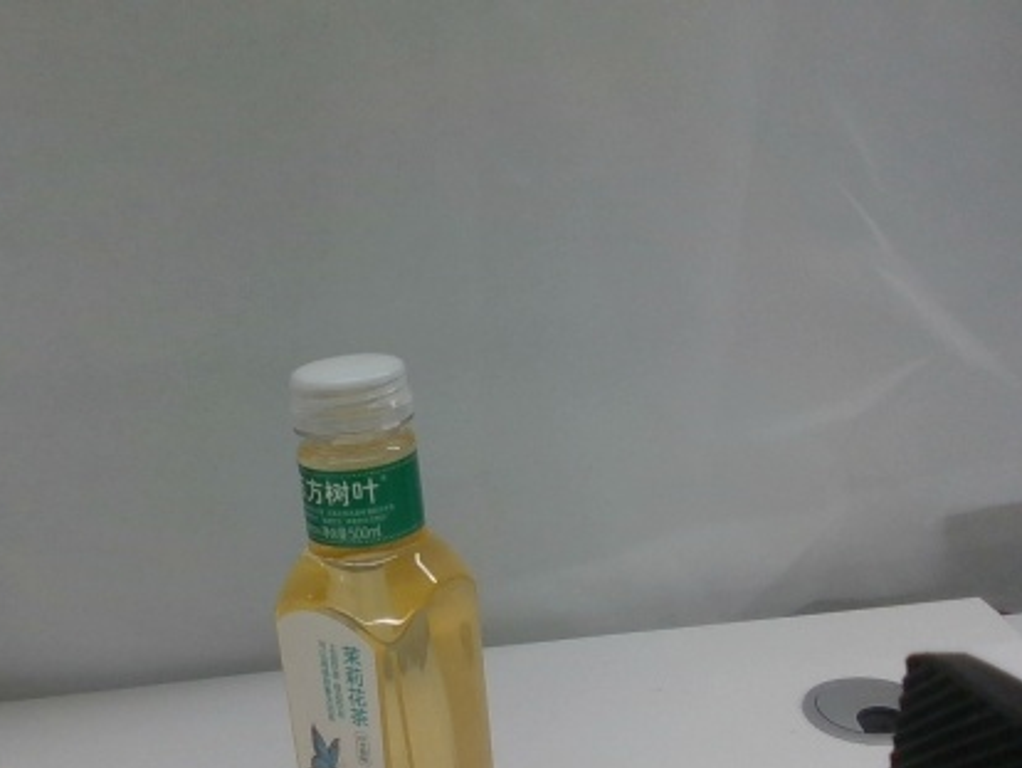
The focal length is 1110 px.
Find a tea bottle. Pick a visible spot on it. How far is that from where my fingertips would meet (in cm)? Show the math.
Where the fingertips would meet: at (446, 750), depth: about 11.9 cm
Tea bottle: at (383, 739), depth: about 36.4 cm
Ahead = object depth - fingertip depth = 36.4 - 11.9 = 24.5 cm
Right of the fingertips: about -0.5 cm
Down from the fingertips: about 6.2 cm
Straight-line distance = sqrt(ahead^2 + right^2 + down^2) = sqrt(24.5^2 + (-0.5)^2 + 6.2^2) = 25.3 cm
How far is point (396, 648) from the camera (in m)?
0.355
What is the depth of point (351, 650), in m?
0.355
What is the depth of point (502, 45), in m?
0.528
